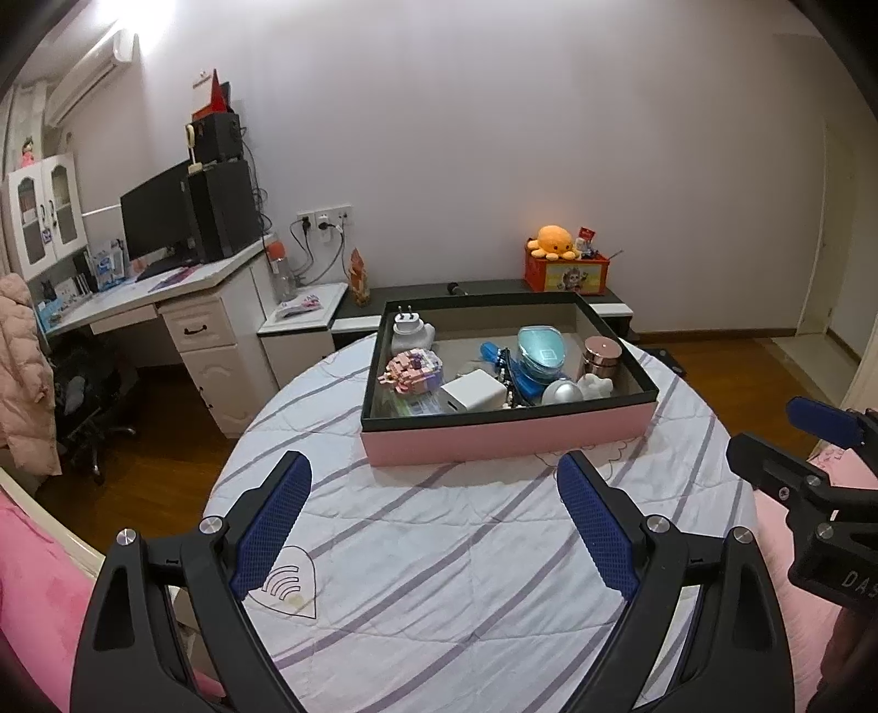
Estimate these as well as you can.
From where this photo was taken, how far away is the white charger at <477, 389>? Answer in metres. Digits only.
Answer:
0.294
